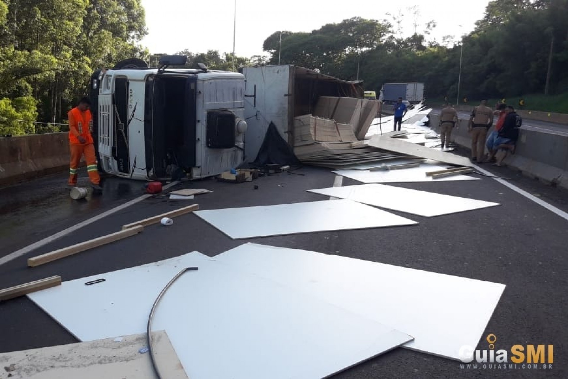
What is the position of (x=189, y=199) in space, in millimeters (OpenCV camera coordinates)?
(-1616, 165, 8594)

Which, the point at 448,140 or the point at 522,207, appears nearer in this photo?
the point at 522,207

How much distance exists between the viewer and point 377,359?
11.0 ft

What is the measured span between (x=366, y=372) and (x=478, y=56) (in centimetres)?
6854

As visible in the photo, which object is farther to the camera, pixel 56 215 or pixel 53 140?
pixel 53 140

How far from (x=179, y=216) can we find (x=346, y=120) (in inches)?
372

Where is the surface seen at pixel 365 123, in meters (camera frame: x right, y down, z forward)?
(2.68, -2.17, 16.56)

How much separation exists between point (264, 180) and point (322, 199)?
2.46 metres

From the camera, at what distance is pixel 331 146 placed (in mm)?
13234

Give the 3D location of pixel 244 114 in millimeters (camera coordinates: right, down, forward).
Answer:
(-982, -1850, 12359)

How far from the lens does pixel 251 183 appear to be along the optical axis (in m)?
10.5

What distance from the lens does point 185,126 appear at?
998 cm

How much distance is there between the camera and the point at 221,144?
10227 mm

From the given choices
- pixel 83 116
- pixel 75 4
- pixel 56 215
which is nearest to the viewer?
pixel 56 215

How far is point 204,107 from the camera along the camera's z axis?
9953 mm

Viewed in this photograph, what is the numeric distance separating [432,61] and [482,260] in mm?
76214

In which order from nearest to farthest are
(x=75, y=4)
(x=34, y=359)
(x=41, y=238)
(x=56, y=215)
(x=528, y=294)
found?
(x=34, y=359), (x=528, y=294), (x=41, y=238), (x=56, y=215), (x=75, y=4)

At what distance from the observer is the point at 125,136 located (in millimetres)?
9773

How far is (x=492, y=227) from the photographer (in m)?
6.78

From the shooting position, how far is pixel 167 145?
10188 mm

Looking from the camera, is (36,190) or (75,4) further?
(75,4)

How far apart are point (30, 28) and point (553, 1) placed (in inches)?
1952

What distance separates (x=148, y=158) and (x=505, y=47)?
182 ft
